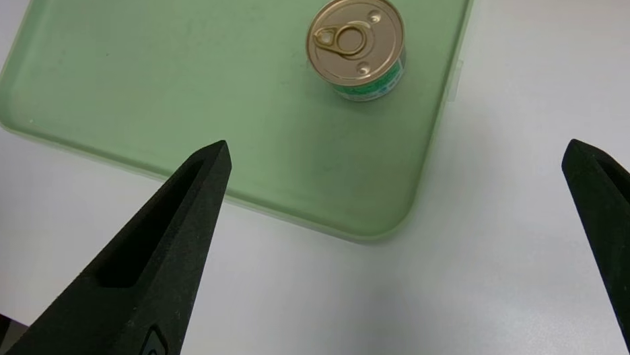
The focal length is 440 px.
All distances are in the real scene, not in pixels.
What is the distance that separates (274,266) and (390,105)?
0.14 metres

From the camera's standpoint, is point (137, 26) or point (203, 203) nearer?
point (203, 203)

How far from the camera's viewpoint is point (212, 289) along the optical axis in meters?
0.32

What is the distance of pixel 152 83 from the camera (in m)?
0.37

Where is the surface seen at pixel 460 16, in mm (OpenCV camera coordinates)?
(105, -116, 303)

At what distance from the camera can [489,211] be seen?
275 mm

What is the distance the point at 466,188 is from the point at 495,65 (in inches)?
3.49

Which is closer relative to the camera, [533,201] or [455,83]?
[533,201]

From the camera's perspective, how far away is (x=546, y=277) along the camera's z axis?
0.26 meters

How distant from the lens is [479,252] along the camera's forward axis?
0.27 metres

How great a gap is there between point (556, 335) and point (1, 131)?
1.551 ft

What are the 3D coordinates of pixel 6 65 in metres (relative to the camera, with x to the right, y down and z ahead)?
(-0.274, -0.101, 0.414)

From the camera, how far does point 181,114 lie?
35.8 cm

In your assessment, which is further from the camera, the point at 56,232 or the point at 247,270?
the point at 56,232

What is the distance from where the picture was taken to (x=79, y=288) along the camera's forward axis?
76 mm

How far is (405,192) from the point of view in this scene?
11.55 inches

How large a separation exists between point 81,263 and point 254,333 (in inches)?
6.15

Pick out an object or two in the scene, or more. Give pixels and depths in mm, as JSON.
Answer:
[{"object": "round gold-lidded tin can", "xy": [356, 38], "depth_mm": 286}]
